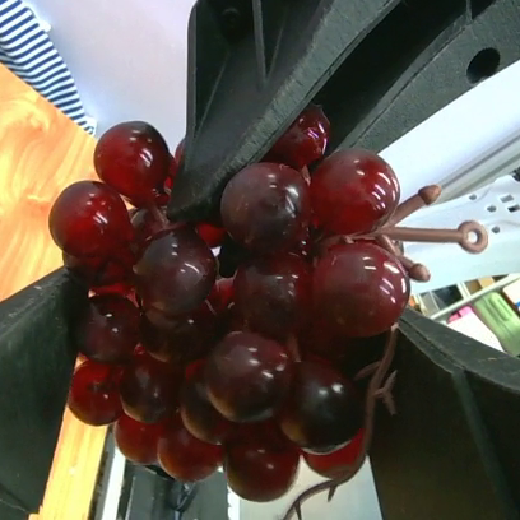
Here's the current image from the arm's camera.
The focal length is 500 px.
**So how far away from us is the fruit near (354, 185) in this picture?**
The camera is 3.7 in from the fruit near (354, 185).

**Edge to edge, how wide is the fruit near (354, 185)?**
Somewhere near 0.7 in.

